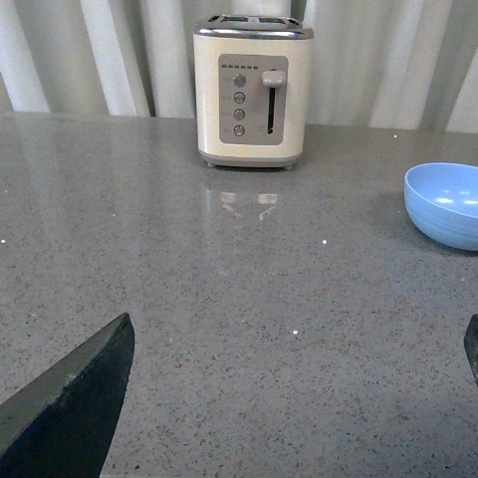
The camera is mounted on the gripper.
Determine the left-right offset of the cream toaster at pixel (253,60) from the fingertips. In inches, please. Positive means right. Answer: -0.6
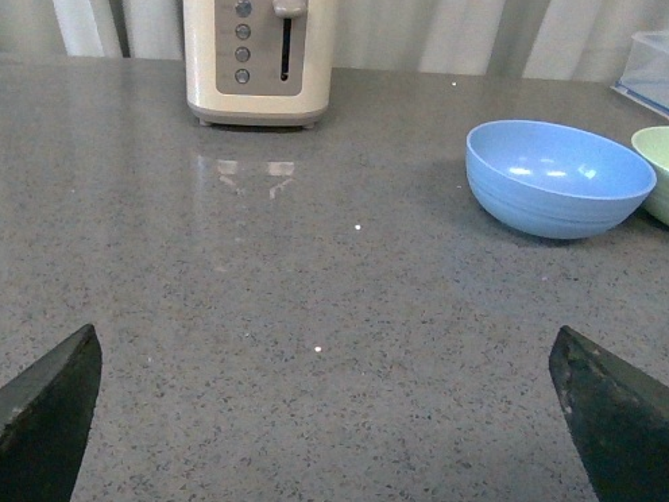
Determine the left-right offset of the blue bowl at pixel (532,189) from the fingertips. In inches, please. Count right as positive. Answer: 6.6
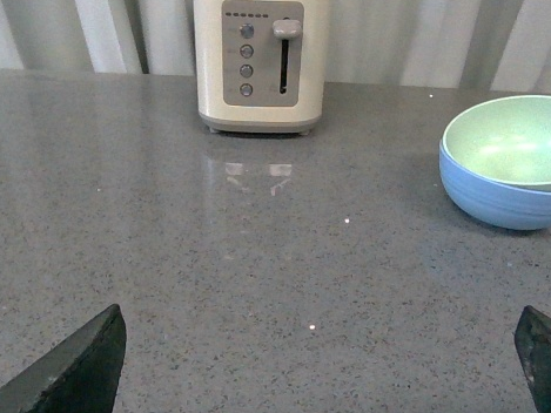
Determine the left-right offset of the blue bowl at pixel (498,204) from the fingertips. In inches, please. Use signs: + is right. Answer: 6.8
